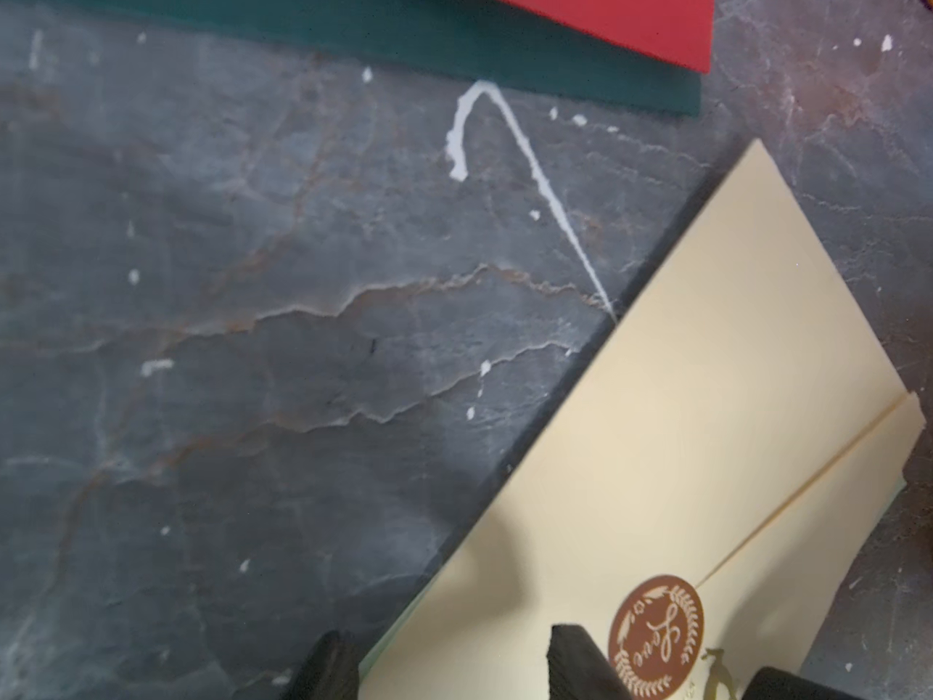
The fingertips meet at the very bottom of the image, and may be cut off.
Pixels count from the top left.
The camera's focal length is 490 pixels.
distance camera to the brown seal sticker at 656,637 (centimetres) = 12.6
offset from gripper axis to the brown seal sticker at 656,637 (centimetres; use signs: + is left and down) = (-5.3, 2.3)
